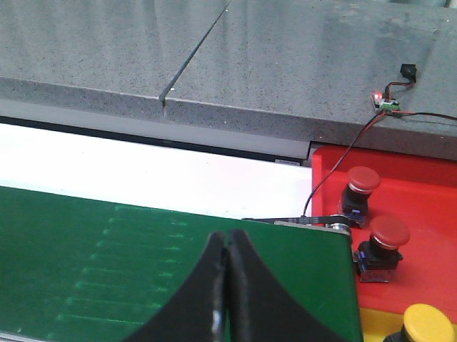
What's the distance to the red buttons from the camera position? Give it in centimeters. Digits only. 40.5
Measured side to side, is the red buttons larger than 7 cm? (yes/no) no
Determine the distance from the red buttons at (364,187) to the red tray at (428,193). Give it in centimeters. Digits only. 16.3
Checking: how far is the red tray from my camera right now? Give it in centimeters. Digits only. 50.3
